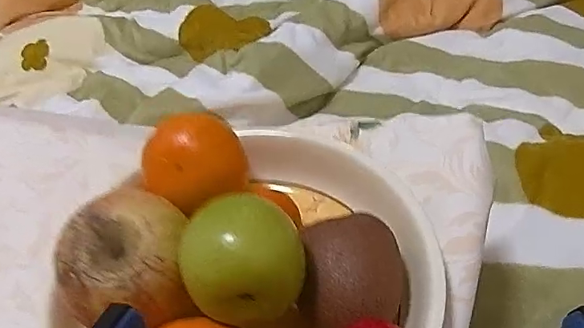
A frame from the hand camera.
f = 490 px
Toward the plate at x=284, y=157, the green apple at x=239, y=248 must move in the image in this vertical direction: up.
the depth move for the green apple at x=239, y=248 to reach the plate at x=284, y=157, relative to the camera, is farther
